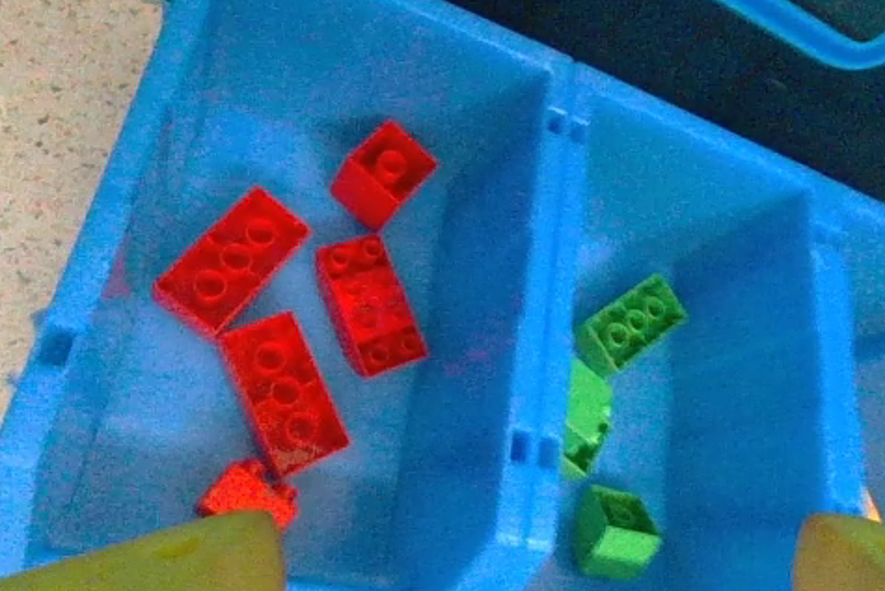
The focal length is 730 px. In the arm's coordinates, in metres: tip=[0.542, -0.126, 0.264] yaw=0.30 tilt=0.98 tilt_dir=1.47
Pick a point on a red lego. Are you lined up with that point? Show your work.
Red lego: at (233, 260)
Spot straight below the gripper: (237, 572)
Error right in the picture: about -0.023 m
Error up in the picture: about 0.125 m
Picture right, in the arm's axes = (cos(yaw), sin(yaw)) = (cos(0.30), sin(0.30)) = (0.955, 0.296)
Picture up, in the arm's axes = (-sin(yaw), cos(yaw)) = (-0.296, 0.955)
Move = error right * picture right + error up * picture up = -0.023 * (0.955, 0.296) + 0.125 * (-0.296, 0.955) = (-0.059, 0.113) m
New position = tip + move = (0.542, -0.126) + (-0.059, 0.113) = (0.483, -0.013) m
Distance to move = sqrt((-0.059)^2 + 0.113^2) = 0.127 m
Lined up (within 0.02 m)? 0.127 >= 0.02, so no
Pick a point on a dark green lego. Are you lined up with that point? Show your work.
Dark green lego: at (589, 399)
Spot straight below the gripper: (237, 572)
Error right in the picture: about 0.133 m
Error up in the picture: about 0.075 m
Picture right, in the arm's axes = (cos(yaw), sin(yaw)) = (cos(0.30), sin(0.30)) = (0.955, 0.296)
Picture up, in the arm's axes = (-sin(yaw), cos(yaw)) = (-0.296, 0.955)
Move = error right * picture right + error up * picture up = 0.133 * (0.955, 0.296) + 0.075 * (-0.296, 0.955) = (0.105, 0.111) m
New position = tip + move = (0.542, -0.126) + (0.105, 0.111) = (0.647, -0.015) m
Distance to move = sqrt(0.105^2 + 0.111^2) = 0.153 m
Lined up (within 0.02 m)? 0.153 >= 0.02, so no
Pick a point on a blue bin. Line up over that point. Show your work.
Blue bin: at (843, 360)
Spot straight below the gripper: (237, 572)
Error right in the picture: about 0.237 m
Error up in the picture: about 0.094 m
Picture right, in the arm's axes = (cos(yaw), sin(yaw)) = (cos(0.30), sin(0.30)) = (0.955, 0.296)
Picture up, in the arm's axes = (-sin(yaw), cos(yaw)) = (-0.296, 0.955)
Move = error right * picture right + error up * picture up = 0.237 * (0.955, 0.296) + 0.094 * (-0.296, 0.955) = (0.199, 0.160) m
New position = tip + move = (0.542, -0.126) + (0.199, 0.160) = (0.741, 0.034) m
Distance to move = sqrt(0.199^2 + 0.160^2) = 0.255 m
Lined up before moving (within 0.02 m)? 0.255 >= 0.02, so no
